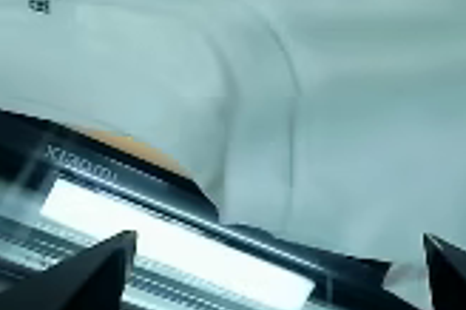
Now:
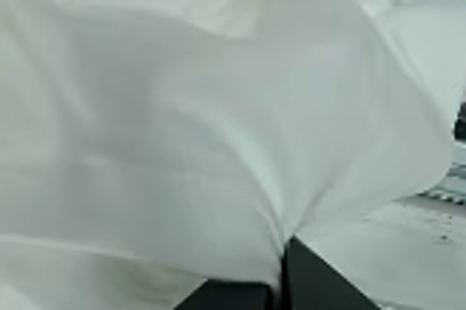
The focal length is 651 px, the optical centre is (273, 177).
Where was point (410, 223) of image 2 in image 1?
out of view
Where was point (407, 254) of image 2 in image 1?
out of view
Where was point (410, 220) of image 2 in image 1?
out of view
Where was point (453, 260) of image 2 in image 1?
out of view
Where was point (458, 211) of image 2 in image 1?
out of view
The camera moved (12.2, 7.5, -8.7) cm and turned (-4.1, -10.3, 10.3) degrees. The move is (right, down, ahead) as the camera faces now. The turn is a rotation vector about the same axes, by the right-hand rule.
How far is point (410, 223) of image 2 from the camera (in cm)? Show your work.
In image 1: out of view, so can't triangulate
Depth by eye ≈ 39.6 cm
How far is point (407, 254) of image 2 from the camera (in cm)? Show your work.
In image 1: out of view, so can't triangulate
Depth by eye ≈ 40.7 cm
